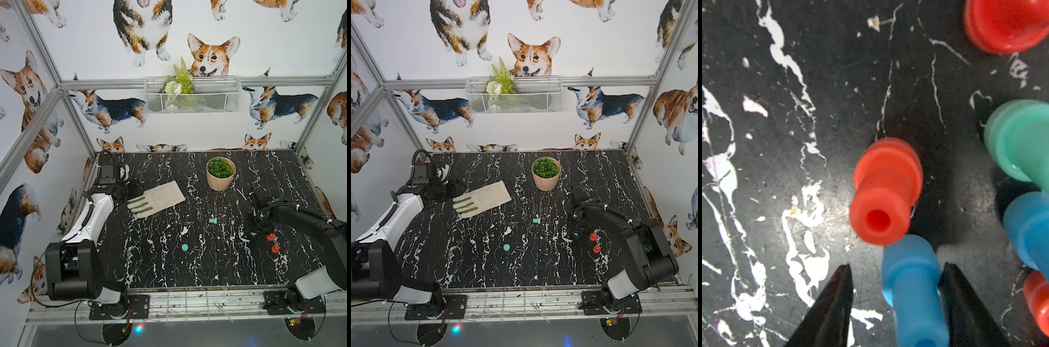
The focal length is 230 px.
(1) Sideways distance, fingertips to the upright blue stamp near <912, 293>? Reply in plain English.
Solution: Best guess: 4mm right.
(2) Describe the move, relative to the hand, that would put the fingertips at the red stamp near <885, 192>. Reply in plain English.
Solution: 4mm left, 48mm up and 10mm back to reach the red stamp near <885, 192>.
(3) Depth estimate for the upright blue stamp near <912, 293>, please. Reply in plain English.
Solution: About 80mm.
